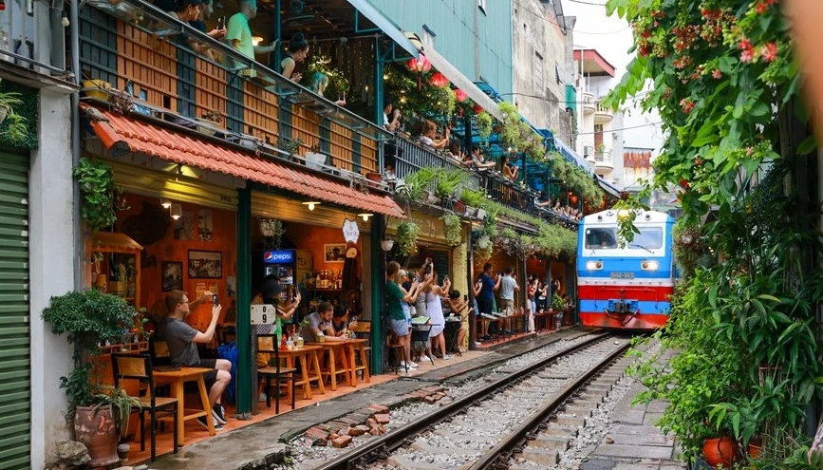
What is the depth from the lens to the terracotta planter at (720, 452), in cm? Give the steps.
Edge pixels: (702, 452), (738, 452)
Physical size across the line of sight ≈ 28.5 cm
Apparent size = 738 - 702 = 36 px
Focal length ≈ 770 px
Distance from the camera = focal length × physical size / apparent size = 770 × 28.5 / 36 = 609.6 cm
